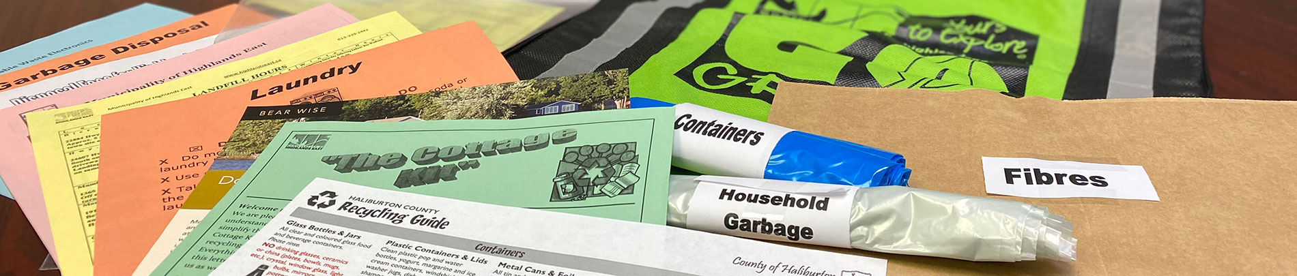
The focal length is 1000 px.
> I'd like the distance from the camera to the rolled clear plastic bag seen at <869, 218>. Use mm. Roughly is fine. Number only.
480
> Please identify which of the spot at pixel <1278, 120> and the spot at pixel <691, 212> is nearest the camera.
spot at pixel <691, 212>
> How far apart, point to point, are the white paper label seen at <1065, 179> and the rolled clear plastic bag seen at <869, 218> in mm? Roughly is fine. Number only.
142
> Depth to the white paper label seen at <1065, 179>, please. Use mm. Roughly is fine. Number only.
549
